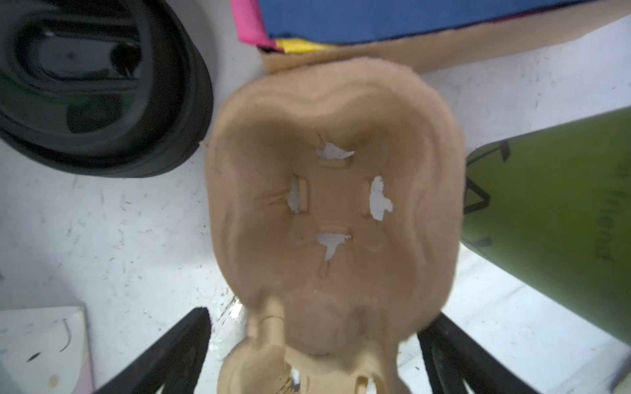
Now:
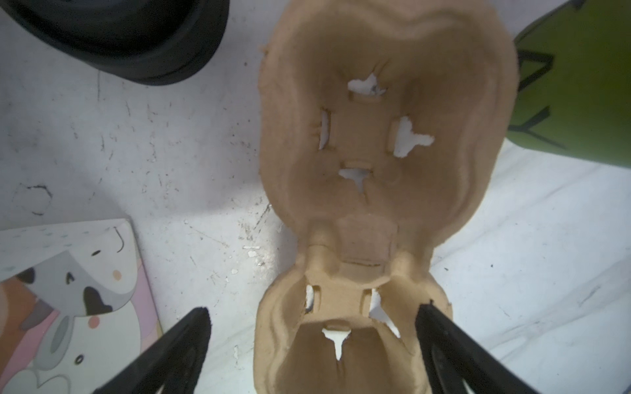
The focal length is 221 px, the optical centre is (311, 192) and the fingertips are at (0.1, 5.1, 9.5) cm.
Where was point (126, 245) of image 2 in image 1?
[73, 340]
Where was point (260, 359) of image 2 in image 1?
out of view
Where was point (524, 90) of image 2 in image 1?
[471, 212]
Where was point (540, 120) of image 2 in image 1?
[485, 245]
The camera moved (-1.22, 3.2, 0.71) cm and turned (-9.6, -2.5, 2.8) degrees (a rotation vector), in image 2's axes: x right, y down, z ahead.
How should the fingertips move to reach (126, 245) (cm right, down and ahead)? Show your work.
Match in image 1: (73, 340)
Lens distortion: small, but non-square pixels can throw off triangulation
Depth by eye ≈ 13.6 cm
Right of the camera ≈ -11.4 cm
Down from the camera ≈ 3.1 cm
From the fingertips = (right, down, depth) - fingertips = (-11.4, 3.1, 13.6) - (0.1, 5.1, 9.5) = (-11.5, -2.0, 4.1) cm
Would the fingertips close on that exact spot? no
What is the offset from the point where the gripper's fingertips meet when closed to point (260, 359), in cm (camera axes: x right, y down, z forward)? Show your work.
Match in image 1: out of view, so can't triangulate
Depth by eye ≈ 9.5 cm
Right of the camera ≈ -2.2 cm
Down from the camera ≈ 6.7 cm
From the fingertips = (right, down, depth) - fingertips = (-2.2, 6.7, 9.5) - (0.1, 5.1, 9.5) = (-2.3, 1.6, 0.0) cm
Would the fingertips close on that exact spot? maybe
